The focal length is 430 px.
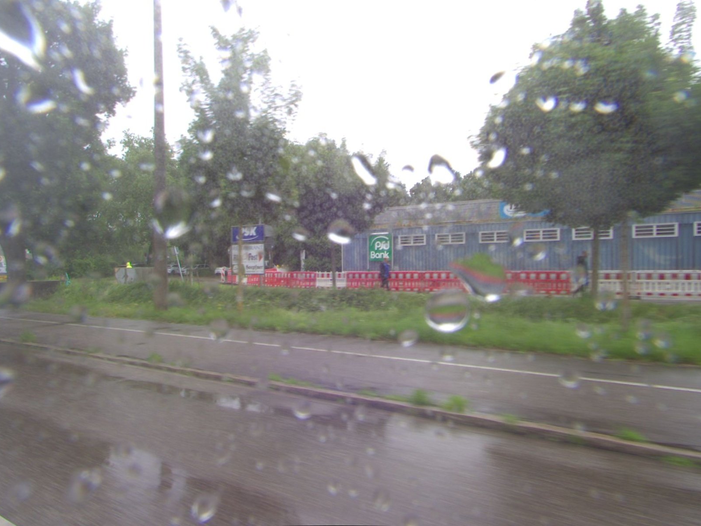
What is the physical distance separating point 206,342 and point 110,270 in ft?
161

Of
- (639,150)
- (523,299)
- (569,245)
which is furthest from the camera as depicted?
(569,245)

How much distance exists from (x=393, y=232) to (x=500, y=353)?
26.8 metres

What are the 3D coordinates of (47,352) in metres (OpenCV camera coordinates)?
(-5.63, 1.60, 7.74)

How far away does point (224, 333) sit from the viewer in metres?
9.40

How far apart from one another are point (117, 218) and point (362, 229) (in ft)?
182

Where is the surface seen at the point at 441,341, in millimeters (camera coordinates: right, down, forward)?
(1695, 1407, 8044)

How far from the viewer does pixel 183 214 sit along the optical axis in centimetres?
2226

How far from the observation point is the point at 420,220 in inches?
1385

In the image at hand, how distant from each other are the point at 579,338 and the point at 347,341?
4.23 metres

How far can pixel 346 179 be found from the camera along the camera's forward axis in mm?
18347

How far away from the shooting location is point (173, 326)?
10412 millimetres

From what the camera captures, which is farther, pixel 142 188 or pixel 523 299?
pixel 142 188

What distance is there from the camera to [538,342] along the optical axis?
737cm

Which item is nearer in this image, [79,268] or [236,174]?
[236,174]

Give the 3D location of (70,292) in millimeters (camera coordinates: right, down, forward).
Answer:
(-17036, 1725, 25484)

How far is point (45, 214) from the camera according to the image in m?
15.3

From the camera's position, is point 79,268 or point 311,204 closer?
point 311,204

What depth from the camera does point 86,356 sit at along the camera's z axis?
7454 mm

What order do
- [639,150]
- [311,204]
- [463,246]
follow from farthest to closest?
1. [463,246]
2. [311,204]
3. [639,150]

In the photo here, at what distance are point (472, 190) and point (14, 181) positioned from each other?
179ft

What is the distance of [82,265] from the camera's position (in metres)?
47.5

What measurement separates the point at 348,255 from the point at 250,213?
24606mm
